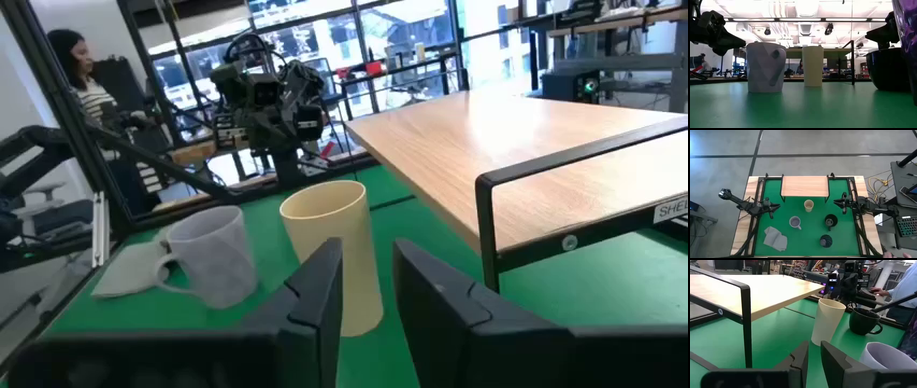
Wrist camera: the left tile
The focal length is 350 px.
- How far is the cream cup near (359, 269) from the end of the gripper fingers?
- It's 19.2 cm.
